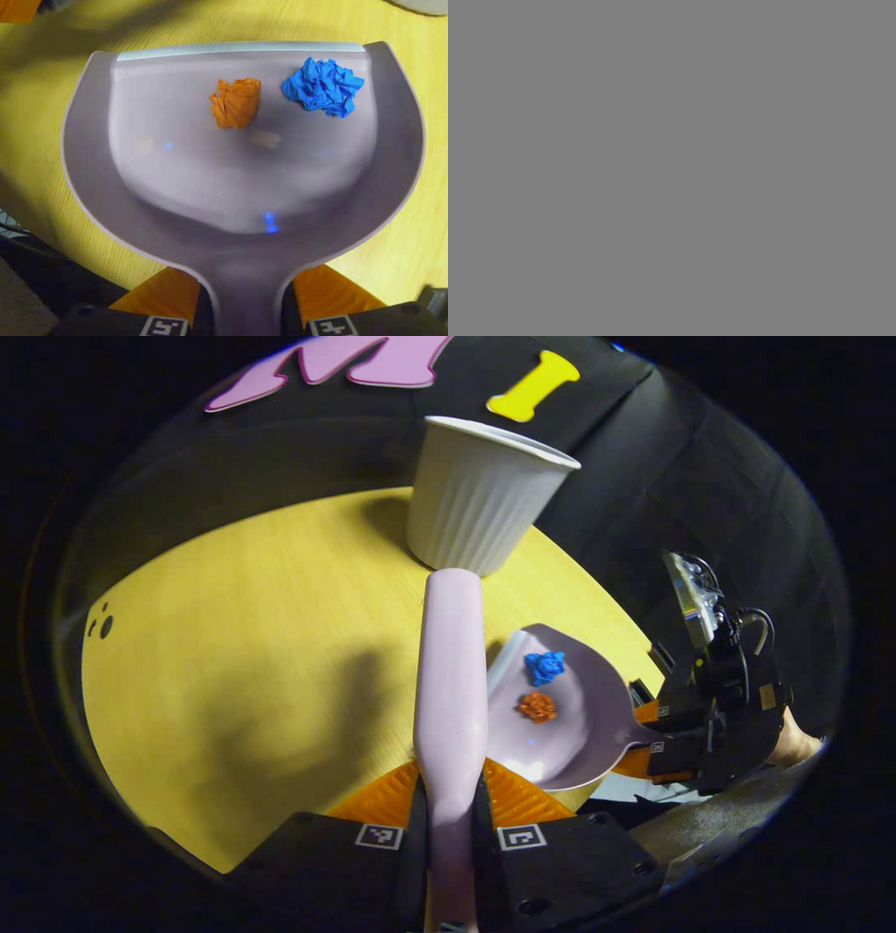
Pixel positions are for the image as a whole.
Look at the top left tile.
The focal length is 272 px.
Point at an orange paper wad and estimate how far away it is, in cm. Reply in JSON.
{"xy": [236, 102], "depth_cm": 17.6}
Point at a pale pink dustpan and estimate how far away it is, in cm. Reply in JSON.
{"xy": [245, 178], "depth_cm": 16.8}
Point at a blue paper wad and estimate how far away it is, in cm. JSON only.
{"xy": [324, 85], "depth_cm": 16.9}
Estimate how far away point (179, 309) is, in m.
0.081
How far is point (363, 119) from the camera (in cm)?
17.1
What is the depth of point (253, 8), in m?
0.234
